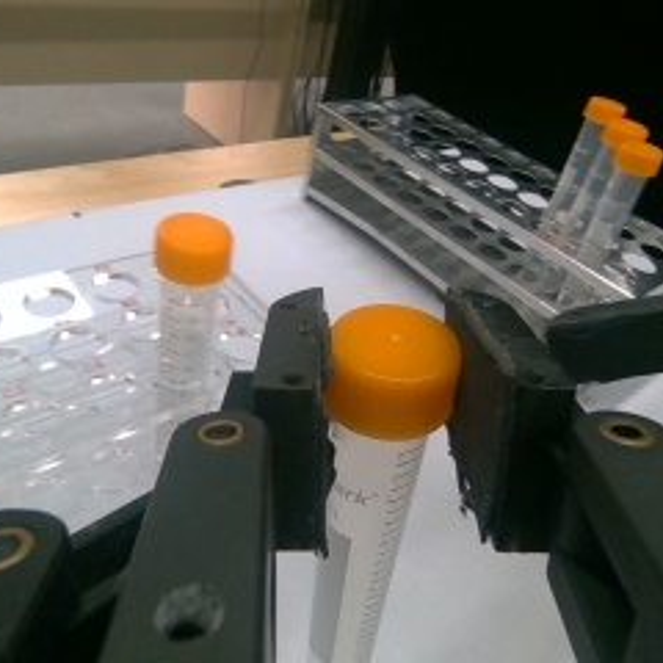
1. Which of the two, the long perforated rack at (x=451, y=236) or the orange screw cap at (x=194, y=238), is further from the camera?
The long perforated rack.
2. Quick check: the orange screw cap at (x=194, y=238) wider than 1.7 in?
No.
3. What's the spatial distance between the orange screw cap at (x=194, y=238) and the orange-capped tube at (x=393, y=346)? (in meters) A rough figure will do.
0.09 m.
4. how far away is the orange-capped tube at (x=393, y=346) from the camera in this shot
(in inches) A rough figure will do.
4 in.
